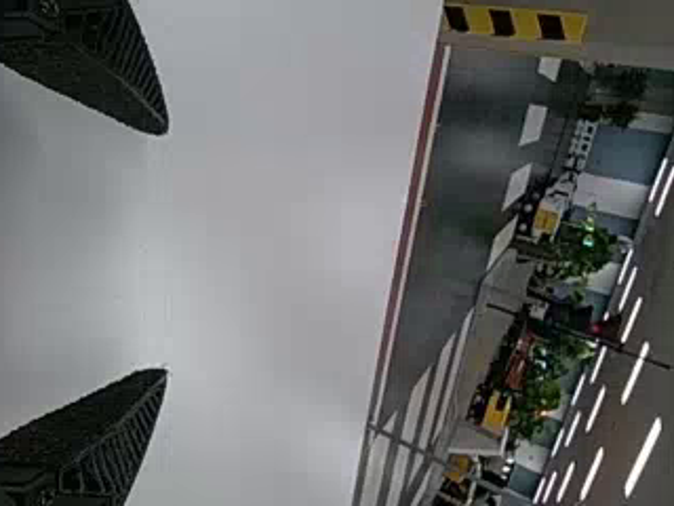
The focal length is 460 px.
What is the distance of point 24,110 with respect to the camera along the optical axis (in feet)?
0.54

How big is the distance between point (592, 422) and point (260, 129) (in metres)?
10.17

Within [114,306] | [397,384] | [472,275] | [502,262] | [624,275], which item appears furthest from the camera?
[624,275]

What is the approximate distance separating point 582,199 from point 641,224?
4.637ft

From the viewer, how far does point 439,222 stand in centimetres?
370.0

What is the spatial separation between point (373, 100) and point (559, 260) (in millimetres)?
9020

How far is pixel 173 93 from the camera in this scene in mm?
218

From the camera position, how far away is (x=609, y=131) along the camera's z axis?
35.006ft

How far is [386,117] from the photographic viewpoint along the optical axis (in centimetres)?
42.2

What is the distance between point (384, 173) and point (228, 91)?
0.767 feet

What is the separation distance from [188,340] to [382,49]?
0.909 ft

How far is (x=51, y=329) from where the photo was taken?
200 millimetres

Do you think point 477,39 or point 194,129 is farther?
point 477,39

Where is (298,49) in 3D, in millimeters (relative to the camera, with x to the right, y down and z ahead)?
(-24, -128, 287)

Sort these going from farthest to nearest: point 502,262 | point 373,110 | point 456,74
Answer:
point 502,262, point 456,74, point 373,110

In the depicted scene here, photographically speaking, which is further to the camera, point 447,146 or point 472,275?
point 472,275

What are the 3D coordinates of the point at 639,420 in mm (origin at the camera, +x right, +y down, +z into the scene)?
(4417, 2449, 6484)

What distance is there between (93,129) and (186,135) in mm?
52

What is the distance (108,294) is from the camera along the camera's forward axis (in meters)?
0.22

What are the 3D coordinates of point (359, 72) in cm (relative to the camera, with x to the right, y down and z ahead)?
(1.8, -14.2, 35.8)

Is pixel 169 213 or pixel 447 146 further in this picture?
pixel 447 146

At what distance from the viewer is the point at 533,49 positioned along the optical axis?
2152 mm

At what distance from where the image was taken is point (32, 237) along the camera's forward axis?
0.596ft
